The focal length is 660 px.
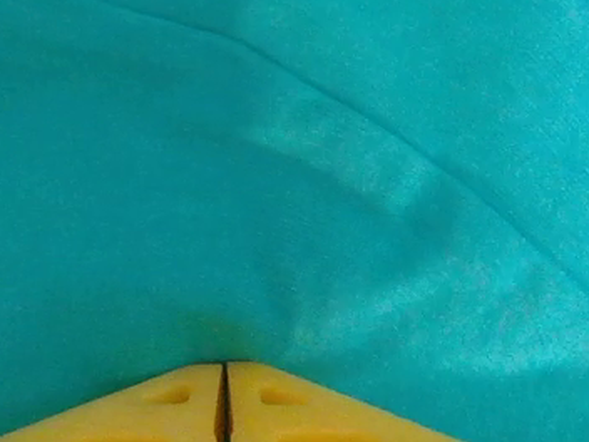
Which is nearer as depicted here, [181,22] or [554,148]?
[181,22]

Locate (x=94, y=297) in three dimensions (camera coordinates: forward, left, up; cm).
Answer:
(9.0, 2.8, -1.1)

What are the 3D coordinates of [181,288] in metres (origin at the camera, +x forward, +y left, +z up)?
(0.093, 0.016, -0.009)

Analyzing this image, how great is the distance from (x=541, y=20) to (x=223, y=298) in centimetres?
6.8

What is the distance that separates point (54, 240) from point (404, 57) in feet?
0.195

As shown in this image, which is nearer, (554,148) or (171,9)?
(171,9)

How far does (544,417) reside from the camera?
4.48 inches

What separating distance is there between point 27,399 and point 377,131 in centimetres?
6.3

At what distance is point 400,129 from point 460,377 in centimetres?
3.9

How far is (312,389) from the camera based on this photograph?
3.27 inches

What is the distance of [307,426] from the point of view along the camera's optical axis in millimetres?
74

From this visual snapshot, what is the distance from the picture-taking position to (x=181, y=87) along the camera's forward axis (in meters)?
0.092

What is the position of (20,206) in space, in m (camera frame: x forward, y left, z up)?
(0.087, 0.038, 0.002)

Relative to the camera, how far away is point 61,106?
0.088 metres

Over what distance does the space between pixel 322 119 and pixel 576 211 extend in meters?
0.046

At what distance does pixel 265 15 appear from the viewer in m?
0.094

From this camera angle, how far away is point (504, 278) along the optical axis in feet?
0.352

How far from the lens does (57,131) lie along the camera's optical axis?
0.290ft

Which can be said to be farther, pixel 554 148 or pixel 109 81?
pixel 554 148

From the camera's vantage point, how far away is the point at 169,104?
92 mm
